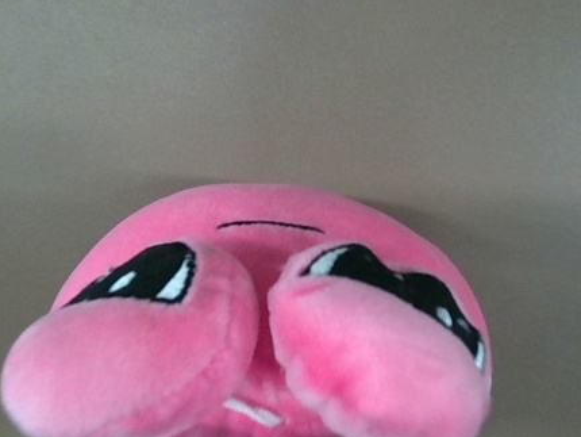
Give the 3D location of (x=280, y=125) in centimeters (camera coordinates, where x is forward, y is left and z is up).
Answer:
(23.2, 0.4, 4.1)

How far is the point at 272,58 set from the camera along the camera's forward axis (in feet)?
0.747

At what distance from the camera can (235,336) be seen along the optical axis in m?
0.115

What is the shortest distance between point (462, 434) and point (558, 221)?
16.4 cm

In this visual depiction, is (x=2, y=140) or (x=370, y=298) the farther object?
(x=2, y=140)

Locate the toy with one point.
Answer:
[261, 371]

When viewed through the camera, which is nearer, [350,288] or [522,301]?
[350,288]

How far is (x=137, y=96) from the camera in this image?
234 millimetres

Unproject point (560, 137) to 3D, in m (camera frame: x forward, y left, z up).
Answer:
(0.227, -0.118, 0.036)

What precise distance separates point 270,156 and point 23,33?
119mm

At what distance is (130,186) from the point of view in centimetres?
24.1

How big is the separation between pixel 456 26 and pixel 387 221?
0.307 ft

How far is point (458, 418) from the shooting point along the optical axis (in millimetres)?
100

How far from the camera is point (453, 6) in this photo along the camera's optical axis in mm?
219

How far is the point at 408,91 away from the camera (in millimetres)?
227

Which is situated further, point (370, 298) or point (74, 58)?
point (74, 58)

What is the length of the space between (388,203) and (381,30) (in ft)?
0.241

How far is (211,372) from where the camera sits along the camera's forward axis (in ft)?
0.351
